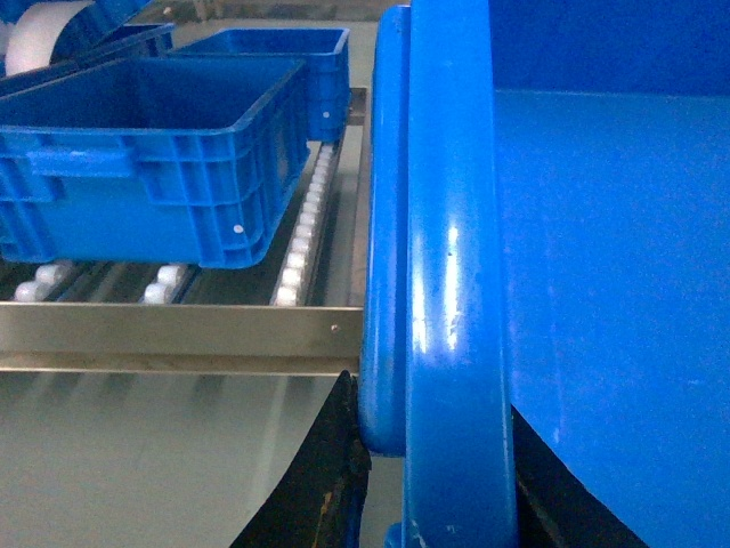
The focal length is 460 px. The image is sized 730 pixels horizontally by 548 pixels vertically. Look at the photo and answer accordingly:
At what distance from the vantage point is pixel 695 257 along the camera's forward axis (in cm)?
24.2

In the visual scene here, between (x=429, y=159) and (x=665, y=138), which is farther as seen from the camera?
(x=665, y=138)

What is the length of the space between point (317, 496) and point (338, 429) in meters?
0.01

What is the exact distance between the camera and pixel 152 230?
1.668ft

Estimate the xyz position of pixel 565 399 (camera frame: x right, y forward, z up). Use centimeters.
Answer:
(8.8, 21.4, -5.5)

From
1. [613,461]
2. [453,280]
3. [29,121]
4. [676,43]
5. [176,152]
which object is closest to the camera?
[453,280]

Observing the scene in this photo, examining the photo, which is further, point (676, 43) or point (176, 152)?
point (176, 152)

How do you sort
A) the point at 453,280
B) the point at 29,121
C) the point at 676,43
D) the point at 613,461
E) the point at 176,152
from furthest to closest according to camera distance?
the point at 29,121
the point at 176,152
the point at 676,43
the point at 613,461
the point at 453,280

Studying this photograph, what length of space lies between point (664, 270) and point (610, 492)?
0.12m

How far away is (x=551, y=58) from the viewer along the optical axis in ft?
0.86

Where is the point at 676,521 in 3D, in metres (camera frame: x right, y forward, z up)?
(0.129, 0.196, -0.103)

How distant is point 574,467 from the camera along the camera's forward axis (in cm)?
20.6

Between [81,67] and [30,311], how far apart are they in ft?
1.78

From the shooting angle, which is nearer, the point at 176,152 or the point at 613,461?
the point at 613,461

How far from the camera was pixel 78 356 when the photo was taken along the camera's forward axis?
507 millimetres

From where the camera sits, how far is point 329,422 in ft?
0.26

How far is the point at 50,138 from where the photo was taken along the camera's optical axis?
1.437 feet

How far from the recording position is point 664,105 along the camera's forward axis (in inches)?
10.98

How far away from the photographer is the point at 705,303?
23.3cm

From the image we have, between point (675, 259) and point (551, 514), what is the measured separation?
0.752 ft

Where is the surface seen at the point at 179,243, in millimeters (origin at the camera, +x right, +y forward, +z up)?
(-223, 521, 44)

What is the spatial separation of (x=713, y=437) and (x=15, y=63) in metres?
1.02

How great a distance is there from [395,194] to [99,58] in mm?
989
